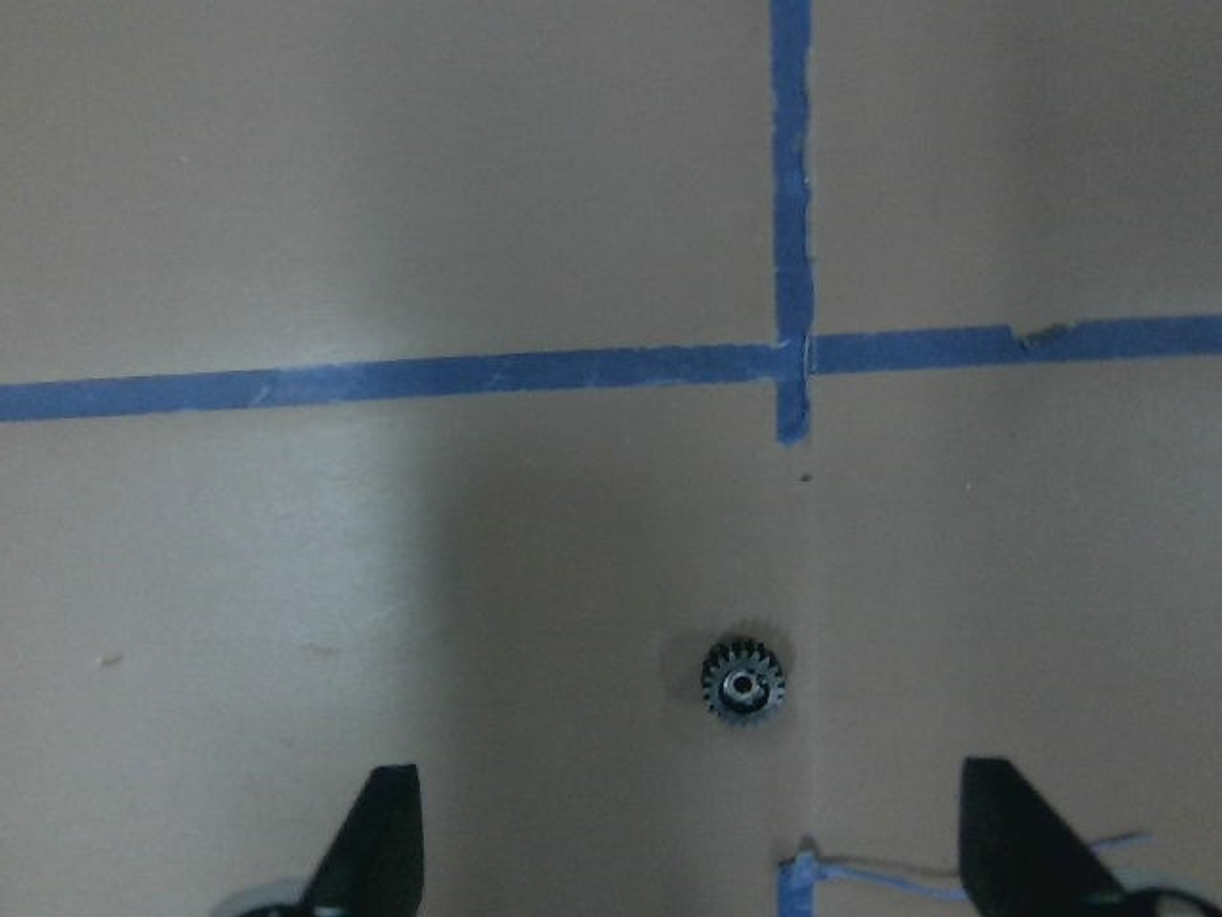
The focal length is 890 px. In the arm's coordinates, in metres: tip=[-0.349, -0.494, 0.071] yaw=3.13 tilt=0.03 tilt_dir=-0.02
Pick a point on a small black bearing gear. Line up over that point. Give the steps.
Small black bearing gear: at (739, 677)
Going straight down, the gripper lands at: (674, 639)
Error right in the image ≈ 0.017 m
Error up in the image ≈ -0.009 m
Image right, in the arm's axes = (cos(yaw), sin(yaw)) = (cos(3.13), sin(3.13)) = (-1.000, 0.012)
Image up, in the arm's axes = (-sin(yaw), cos(yaw)) = (-0.012, -1.000)
Move = error right · image right + error up · image up = 0.017 · (-1.000, 0.012) + (-0.009) · (-0.012, -1.000) = (-0.017, 0.009) m
Target = tip + move = (-0.349, -0.494) + (-0.017, 0.009) = (-0.366, -0.485) m
Distance to move = √((-0.017)² + 0.009²) = 0.019 m
Lined up before moving (within 0.02 m)? 0.019 < 0.02, so yes
